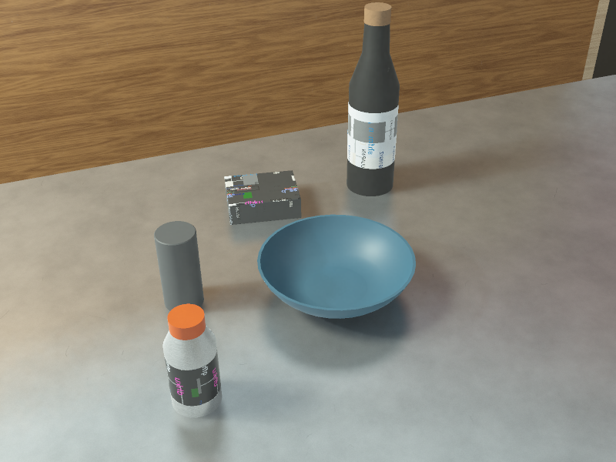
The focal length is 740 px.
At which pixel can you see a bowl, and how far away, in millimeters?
(336, 265), 814 millimeters

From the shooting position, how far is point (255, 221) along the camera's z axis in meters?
0.89

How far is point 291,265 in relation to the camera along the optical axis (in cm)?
80.3

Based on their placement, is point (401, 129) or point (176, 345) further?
point (401, 129)

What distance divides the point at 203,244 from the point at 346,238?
0.541 ft

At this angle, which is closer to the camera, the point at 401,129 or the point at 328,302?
the point at 328,302

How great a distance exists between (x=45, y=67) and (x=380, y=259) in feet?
2.24

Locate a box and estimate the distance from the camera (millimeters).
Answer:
(262,197), 884 millimeters

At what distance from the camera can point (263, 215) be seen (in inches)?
34.89

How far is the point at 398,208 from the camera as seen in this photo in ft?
3.00

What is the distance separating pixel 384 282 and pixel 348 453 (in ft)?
0.72

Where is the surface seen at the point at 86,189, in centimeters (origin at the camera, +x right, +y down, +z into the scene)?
(-28.4, -5.3, 95.5)

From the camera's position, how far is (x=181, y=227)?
729 mm

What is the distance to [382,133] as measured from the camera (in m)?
0.89

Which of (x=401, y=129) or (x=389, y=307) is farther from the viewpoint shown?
(x=401, y=129)

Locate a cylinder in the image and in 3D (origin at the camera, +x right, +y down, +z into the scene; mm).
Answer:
(179, 264), at (-125, 32, 720)

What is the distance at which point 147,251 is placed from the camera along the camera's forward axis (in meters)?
0.84

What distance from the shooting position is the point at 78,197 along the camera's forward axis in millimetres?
940

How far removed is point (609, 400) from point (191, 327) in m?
0.37

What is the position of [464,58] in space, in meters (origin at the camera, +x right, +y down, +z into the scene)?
(0.305, -0.335, 1.447)

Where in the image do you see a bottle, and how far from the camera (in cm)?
[373, 108], 86.8 cm
